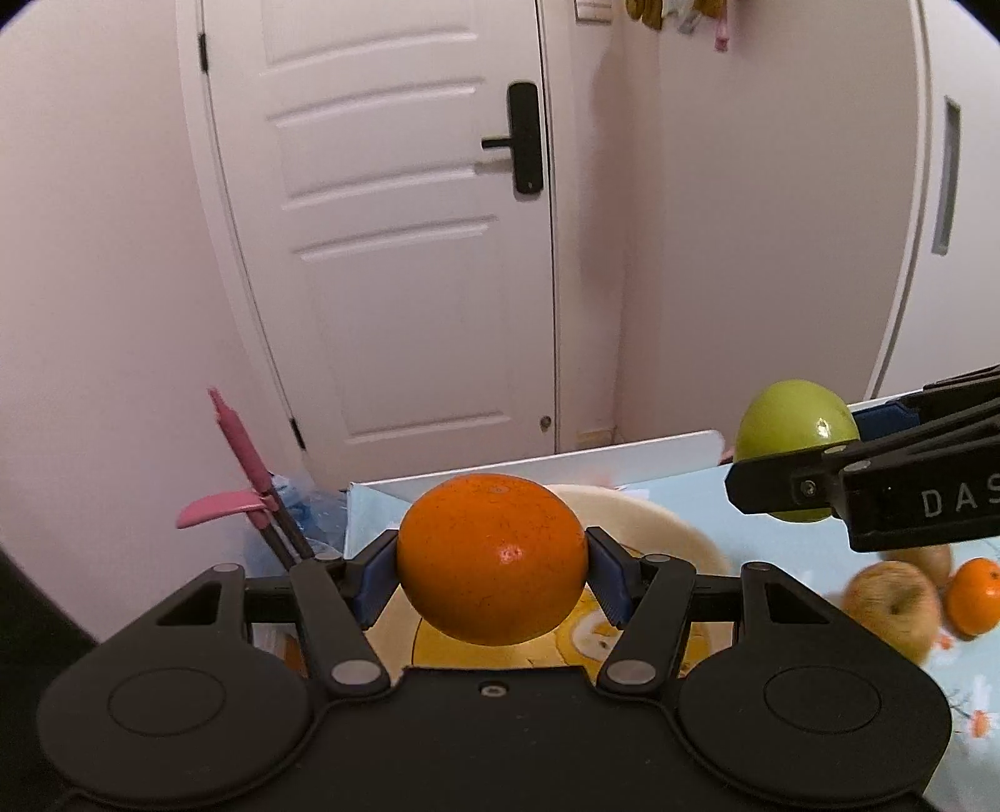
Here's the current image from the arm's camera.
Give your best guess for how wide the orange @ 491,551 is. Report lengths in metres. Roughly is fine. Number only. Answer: 0.05
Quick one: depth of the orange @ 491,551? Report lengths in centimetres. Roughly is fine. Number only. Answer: 12
